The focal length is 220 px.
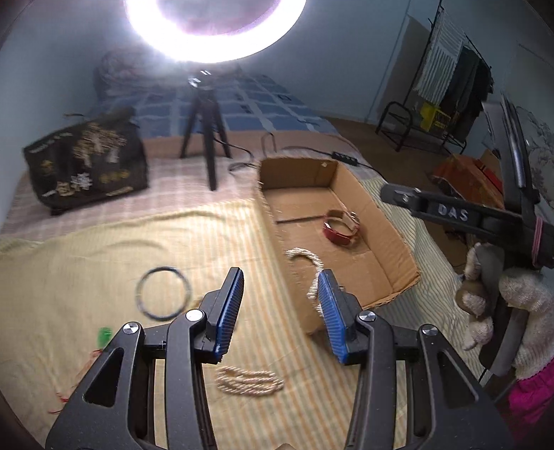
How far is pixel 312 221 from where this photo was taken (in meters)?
0.350

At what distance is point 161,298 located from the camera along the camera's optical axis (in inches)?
8.86

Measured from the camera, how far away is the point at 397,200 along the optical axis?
170 millimetres

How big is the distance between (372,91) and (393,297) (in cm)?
214.6

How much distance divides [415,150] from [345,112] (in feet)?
2.671

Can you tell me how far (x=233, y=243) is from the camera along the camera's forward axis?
300 millimetres

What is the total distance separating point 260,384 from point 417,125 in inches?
88.47

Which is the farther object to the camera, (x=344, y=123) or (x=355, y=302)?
(x=344, y=123)

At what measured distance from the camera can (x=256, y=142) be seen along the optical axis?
50.4 centimetres

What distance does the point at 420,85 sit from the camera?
1262 mm

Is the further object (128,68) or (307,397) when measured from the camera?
(128,68)

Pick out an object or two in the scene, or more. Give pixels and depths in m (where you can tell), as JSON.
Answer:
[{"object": "red bracelet", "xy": [341, 229]}, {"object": "black bag", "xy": [87, 165]}, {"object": "cardboard box", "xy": [296, 165], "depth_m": 0.370}, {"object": "black tripod", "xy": [208, 137], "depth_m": 0.334}, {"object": "black bangle", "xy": [163, 293]}]

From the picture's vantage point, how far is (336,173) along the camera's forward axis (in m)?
0.399

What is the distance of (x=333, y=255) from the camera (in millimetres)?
313

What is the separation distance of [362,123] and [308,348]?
7.163 ft

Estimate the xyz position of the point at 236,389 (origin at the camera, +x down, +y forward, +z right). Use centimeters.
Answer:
(17.1, 17.7, -4.2)

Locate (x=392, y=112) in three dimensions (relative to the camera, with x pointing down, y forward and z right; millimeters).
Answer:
(-1102, 1727, 1142)

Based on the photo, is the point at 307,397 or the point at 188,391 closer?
the point at 188,391
